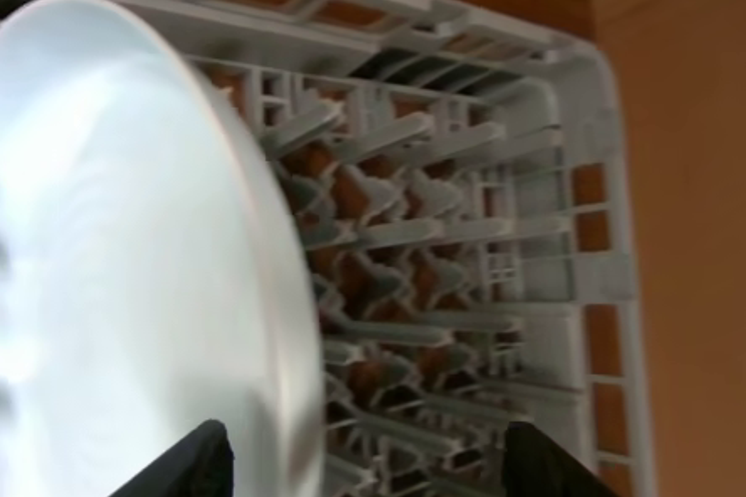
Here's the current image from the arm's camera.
Where's the plate seen at [89, 284] relative to the claw, left or right?
left
how far forward along the gripper's pointing direction is the plate seen at [89, 284] relative to the finger tips
I need it in centimeters.
about 7.7 cm
